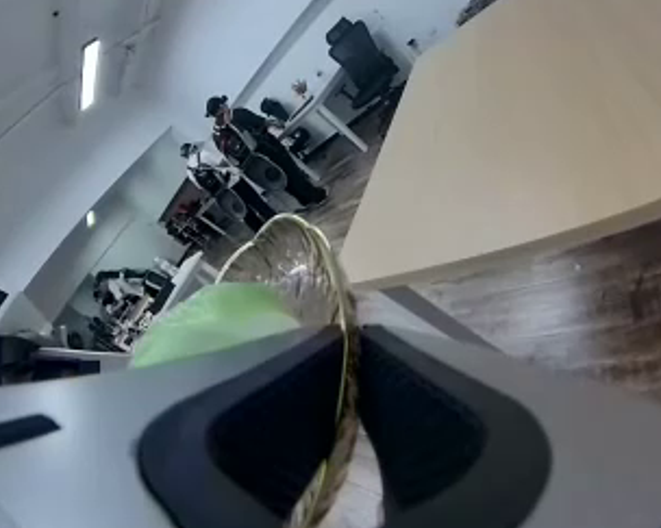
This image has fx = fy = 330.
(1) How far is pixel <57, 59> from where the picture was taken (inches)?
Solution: 109.2 inches
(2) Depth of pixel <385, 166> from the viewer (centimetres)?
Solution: 78.8 centimetres
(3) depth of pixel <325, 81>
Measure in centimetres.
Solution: 360.5 centimetres
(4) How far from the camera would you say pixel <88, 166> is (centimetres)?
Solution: 421.7 centimetres
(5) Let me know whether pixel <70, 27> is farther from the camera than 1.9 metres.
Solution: yes
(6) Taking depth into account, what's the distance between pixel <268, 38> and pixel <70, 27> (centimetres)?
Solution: 225.4 centimetres
